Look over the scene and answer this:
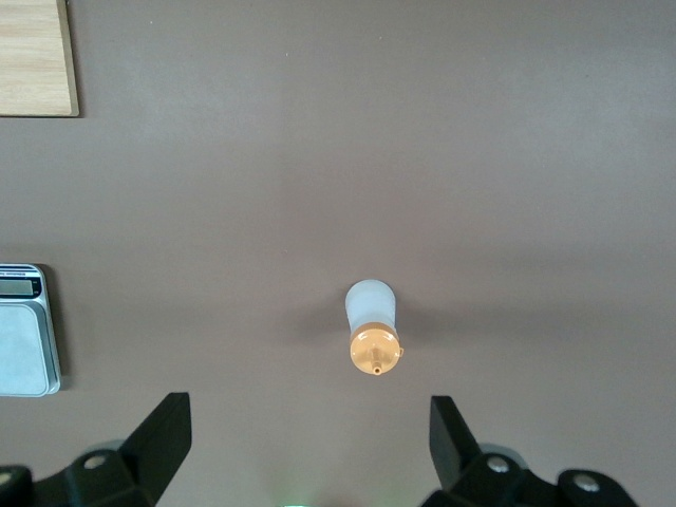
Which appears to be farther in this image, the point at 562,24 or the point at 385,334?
the point at 562,24

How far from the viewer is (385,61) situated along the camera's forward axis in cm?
51.2

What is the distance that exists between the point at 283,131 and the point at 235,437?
1.560ft

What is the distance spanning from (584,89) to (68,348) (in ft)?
2.670

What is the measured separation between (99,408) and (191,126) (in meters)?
0.464

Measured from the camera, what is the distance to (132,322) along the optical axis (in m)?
0.606

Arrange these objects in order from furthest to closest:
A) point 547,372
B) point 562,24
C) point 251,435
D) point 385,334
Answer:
1. point 251,435
2. point 547,372
3. point 562,24
4. point 385,334

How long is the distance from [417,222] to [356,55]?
228mm

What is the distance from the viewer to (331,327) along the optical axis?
1.961 ft

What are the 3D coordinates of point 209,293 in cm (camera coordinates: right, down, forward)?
(-19.0, 5.5, 59.1)

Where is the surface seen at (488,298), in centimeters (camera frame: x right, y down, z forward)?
(21.0, 6.1, 58.0)

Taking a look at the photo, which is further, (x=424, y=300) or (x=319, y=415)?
(x=319, y=415)

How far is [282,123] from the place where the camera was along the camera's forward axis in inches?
20.99

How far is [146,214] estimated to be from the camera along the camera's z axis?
56.7 cm

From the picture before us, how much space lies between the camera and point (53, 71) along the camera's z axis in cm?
51.2

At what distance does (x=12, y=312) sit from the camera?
57.0 cm

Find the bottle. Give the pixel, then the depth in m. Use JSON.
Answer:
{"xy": [372, 329], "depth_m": 0.434}

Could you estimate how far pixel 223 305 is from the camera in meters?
0.595
